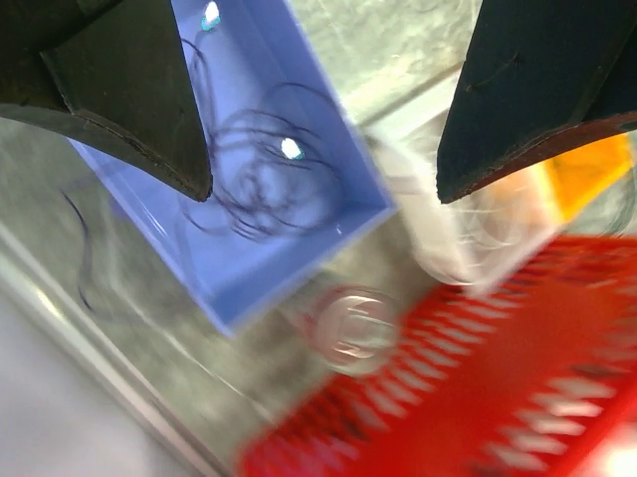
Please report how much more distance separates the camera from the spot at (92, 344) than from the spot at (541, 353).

Depth difference is 45 millimeters.

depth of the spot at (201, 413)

Its depth is about 362 millimeters.

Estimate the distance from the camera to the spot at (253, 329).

It's about 367 millimeters away.

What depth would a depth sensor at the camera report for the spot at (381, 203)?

Close to 323 millimeters.

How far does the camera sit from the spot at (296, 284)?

Its depth is about 341 millimeters.

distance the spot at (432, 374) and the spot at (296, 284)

135 millimeters or so.

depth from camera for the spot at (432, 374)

The spot at (432, 374) sits about 321 millimeters away.

